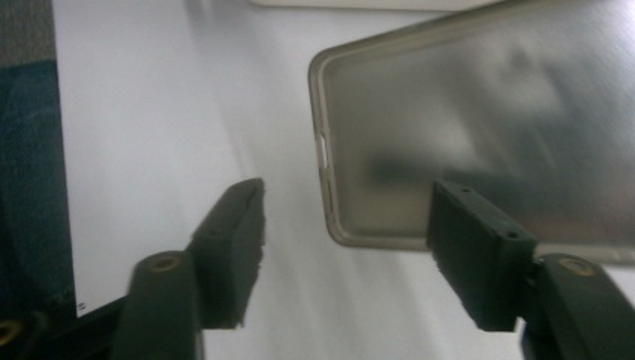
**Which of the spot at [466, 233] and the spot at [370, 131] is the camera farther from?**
the spot at [370, 131]

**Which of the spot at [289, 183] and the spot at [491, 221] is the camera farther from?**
the spot at [289, 183]

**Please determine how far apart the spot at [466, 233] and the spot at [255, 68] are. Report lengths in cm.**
approx. 18.0 cm

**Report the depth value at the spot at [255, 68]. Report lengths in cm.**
approx. 21.7 cm

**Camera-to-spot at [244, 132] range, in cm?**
approx. 19.7 cm

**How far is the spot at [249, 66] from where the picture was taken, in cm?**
approx. 21.6 cm

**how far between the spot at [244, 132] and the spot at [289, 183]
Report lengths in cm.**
approx. 4.2 cm

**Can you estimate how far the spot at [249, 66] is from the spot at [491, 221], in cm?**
approx. 18.6 cm

